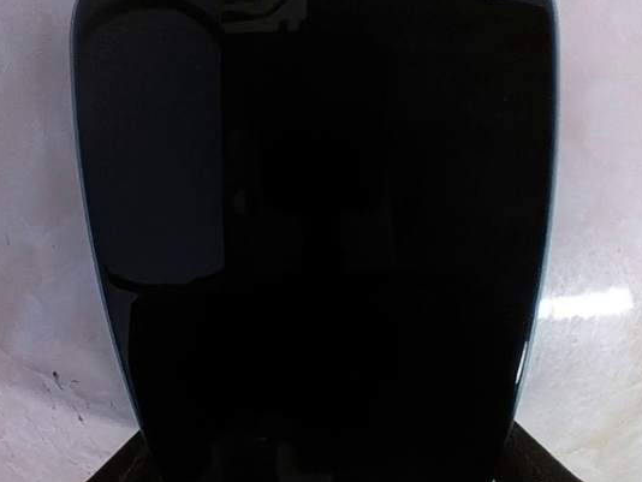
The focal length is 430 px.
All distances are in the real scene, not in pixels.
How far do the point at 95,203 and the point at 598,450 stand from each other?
0.15 meters

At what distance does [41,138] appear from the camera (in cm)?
6.6

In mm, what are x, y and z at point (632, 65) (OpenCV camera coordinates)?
(58, -32, 59)

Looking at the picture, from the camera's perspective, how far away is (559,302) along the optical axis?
0.263 feet

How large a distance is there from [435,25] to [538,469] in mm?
77

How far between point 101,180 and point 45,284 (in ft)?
0.12

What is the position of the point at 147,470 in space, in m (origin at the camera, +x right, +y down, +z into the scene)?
(-0.036, 0.047, 0.074)

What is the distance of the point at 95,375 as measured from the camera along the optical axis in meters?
0.09

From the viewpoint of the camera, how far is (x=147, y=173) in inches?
2.42

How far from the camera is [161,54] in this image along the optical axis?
0.06 metres

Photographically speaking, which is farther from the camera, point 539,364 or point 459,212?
point 539,364

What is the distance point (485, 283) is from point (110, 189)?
6.3cm

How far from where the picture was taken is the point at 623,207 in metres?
0.07

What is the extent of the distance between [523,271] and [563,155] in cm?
2.3

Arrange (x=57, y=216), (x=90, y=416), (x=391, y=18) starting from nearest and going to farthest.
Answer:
(x=391, y=18) → (x=57, y=216) → (x=90, y=416)

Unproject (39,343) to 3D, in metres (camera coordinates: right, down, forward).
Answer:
(-0.069, 0.026, 0.087)

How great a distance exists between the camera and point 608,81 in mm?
61

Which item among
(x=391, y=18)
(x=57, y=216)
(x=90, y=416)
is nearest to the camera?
(x=391, y=18)

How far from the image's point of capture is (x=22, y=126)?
0.07 metres

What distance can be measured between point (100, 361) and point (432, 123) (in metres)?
0.09

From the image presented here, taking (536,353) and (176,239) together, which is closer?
(176,239)

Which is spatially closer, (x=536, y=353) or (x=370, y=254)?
(x=370, y=254)

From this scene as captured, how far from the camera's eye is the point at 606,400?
9.5 centimetres
